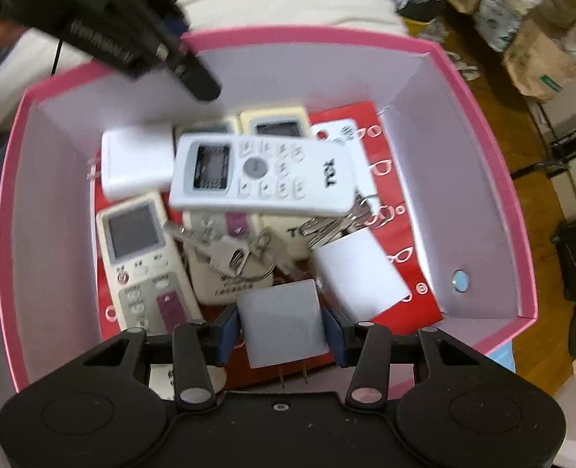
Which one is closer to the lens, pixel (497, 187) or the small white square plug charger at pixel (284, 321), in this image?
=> small white square plug charger at pixel (284, 321)
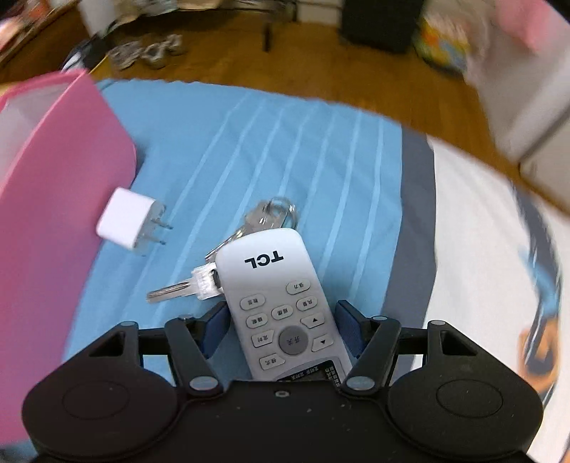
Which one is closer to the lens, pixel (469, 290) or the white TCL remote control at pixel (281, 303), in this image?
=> white TCL remote control at pixel (281, 303)
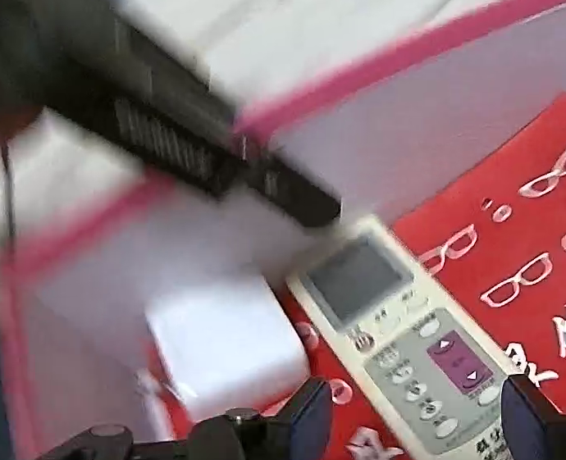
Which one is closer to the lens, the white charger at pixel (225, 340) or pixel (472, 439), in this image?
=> pixel (472, 439)
